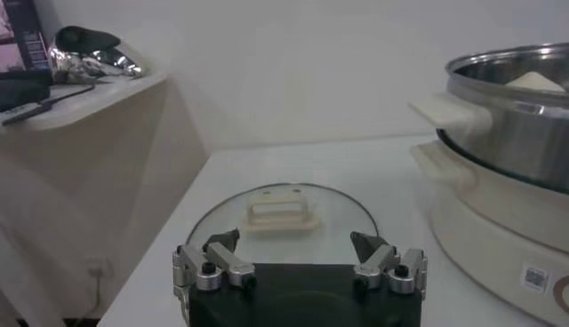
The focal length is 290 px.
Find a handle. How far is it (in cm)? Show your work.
Location: (451, 114)
Edges: (419, 100), (489, 129)
Size in the image = √((489 - 419)² + (129 - 100)²) = 76 px
Physical size ≈ 7.5 cm
Distance = focal length · physical size / size in the image = 290 · 7.5 / 76 = 28.6 cm
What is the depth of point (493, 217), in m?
0.277
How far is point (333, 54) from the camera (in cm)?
63.0
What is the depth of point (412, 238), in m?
0.401
